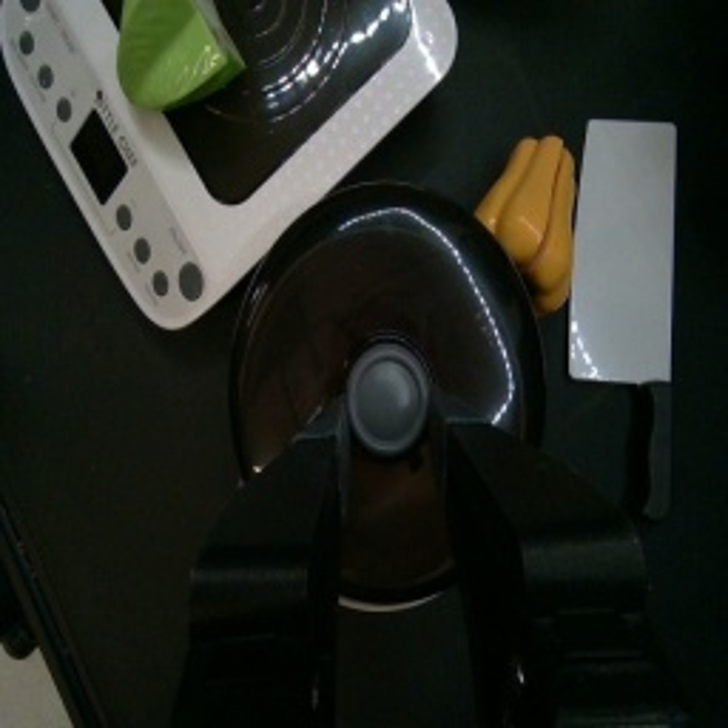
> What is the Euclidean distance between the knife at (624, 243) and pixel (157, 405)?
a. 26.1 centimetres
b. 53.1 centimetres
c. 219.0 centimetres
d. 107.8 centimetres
a. 26.1 centimetres
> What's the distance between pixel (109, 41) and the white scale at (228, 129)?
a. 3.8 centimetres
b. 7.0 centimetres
b. 7.0 centimetres
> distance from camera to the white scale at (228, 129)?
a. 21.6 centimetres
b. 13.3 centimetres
a. 21.6 centimetres
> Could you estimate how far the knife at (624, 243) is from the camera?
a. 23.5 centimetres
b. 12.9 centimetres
a. 23.5 centimetres
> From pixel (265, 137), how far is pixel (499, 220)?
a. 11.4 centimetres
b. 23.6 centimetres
a. 11.4 centimetres
